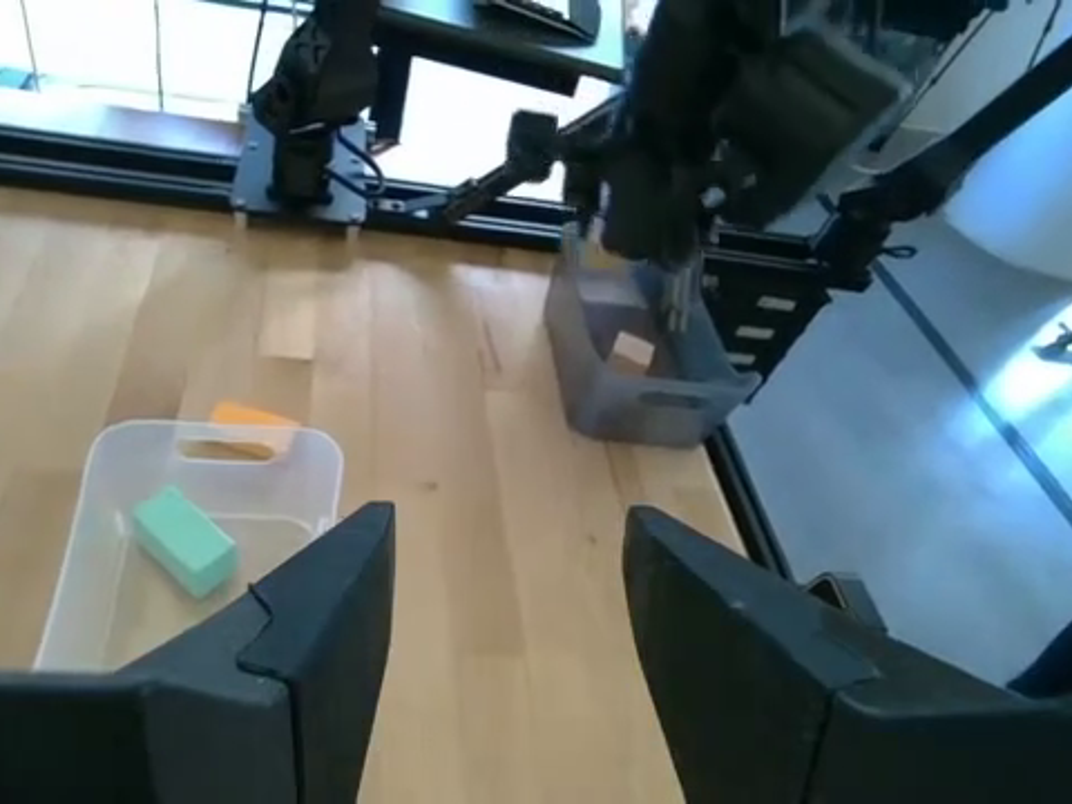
Q1. Let's figure out how wide the teal block at column 182, row 537 is.
[a] 3.9 cm
[b] 1.9 cm
A1. [a]

Q2. How big is the teal block at column 182, row 537 along its longest side?
[a] 6.6 cm
[b] 11.8 cm
A2. [a]

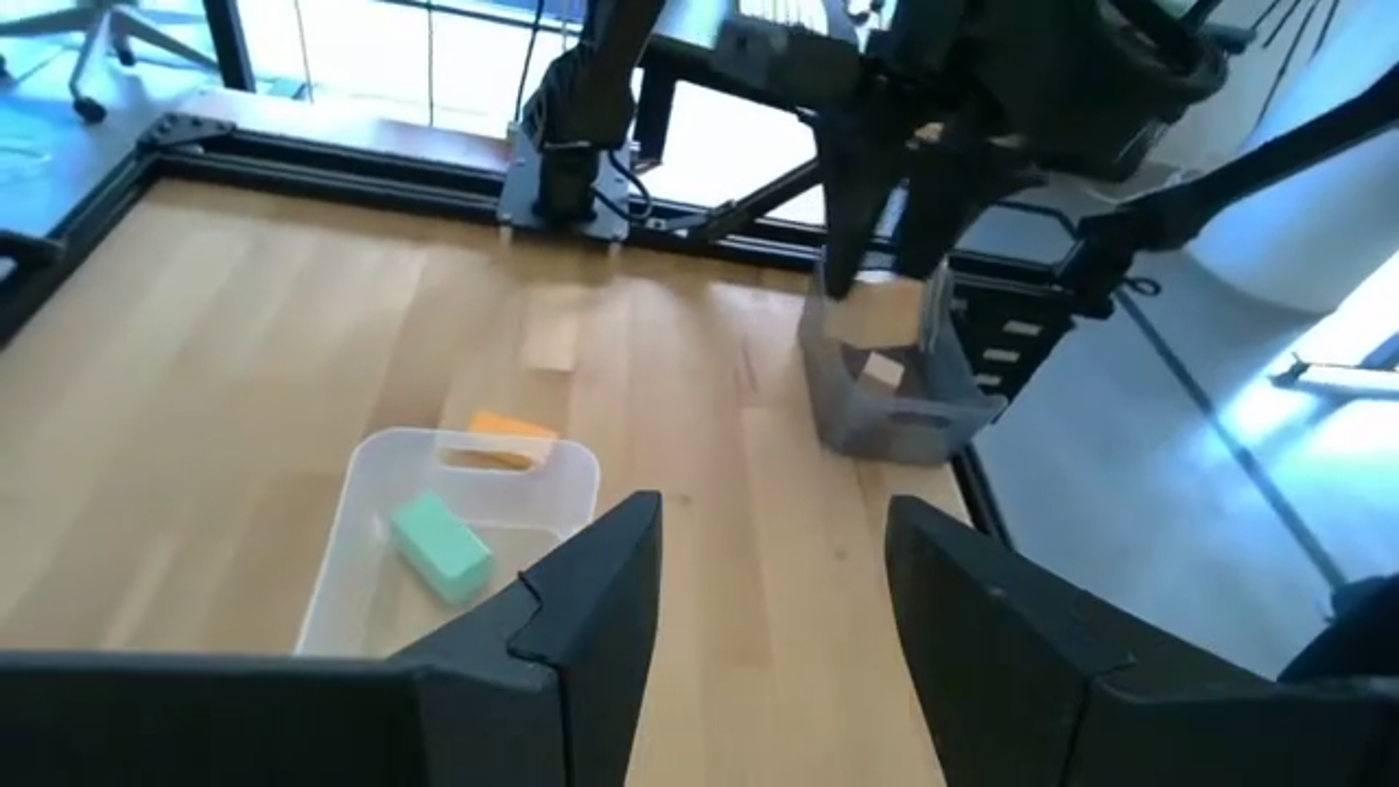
Q3. Let's figure out how wide the pale tan wooden block at column 871, row 320 is.
[a] 2.6 cm
[b] 1.6 cm
[c] 4.2 cm
[d] 6.9 cm
A3. [c]

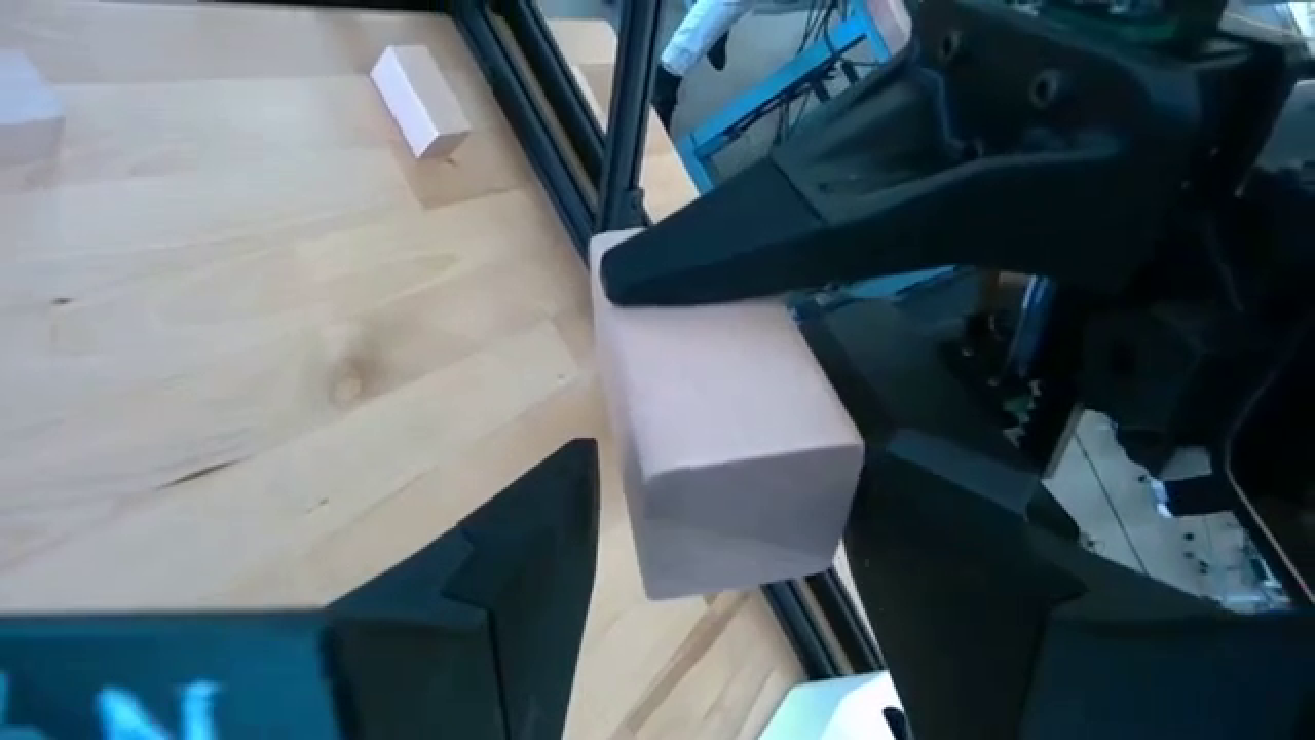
Q4. Let's figure out how wide the pale tan rectangular wooden block at column 418, row 93 is.
[a] 1.3 cm
[b] 2.3 cm
[c] 3.9 cm
A4. [c]

